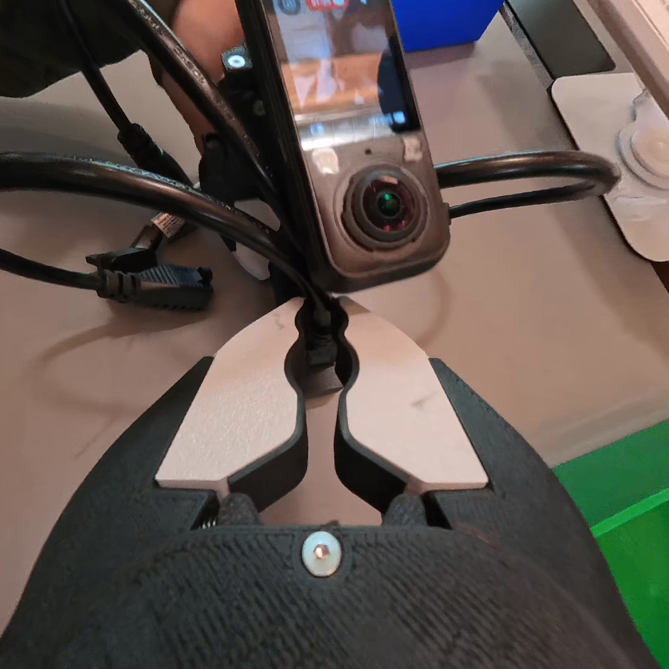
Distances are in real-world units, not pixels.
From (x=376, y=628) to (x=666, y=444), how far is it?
0.900 ft

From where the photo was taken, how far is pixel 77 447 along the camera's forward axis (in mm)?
205

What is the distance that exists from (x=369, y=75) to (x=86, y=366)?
0.774 feet

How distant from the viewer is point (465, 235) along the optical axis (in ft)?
0.975

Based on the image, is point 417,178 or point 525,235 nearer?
point 417,178

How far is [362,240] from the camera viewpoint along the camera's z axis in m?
0.091

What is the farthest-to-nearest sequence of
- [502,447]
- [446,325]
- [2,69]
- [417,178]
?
[446,325], [2,69], [417,178], [502,447]

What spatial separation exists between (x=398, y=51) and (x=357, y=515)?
0.242m

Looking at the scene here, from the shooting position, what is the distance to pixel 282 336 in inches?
4.04

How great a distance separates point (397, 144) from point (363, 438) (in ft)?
0.266

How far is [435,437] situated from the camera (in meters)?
0.074

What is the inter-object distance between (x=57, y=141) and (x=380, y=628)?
0.362 m

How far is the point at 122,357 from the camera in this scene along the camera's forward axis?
222 mm

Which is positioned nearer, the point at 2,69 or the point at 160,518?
the point at 160,518

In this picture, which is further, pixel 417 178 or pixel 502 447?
pixel 417 178

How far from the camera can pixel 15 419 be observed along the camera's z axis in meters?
0.203

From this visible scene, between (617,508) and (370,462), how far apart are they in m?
0.155

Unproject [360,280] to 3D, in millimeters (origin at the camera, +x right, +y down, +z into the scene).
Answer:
(7, -16, 94)

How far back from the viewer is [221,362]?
92mm

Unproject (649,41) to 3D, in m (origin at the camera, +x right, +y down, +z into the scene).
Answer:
(0.223, -0.209, 0.237)

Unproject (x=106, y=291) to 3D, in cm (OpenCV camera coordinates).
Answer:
(-12.9, -2.5, 18.1)

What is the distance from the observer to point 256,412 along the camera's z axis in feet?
0.256

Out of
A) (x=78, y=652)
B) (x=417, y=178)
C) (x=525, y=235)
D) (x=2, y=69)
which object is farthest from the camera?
(x=525, y=235)
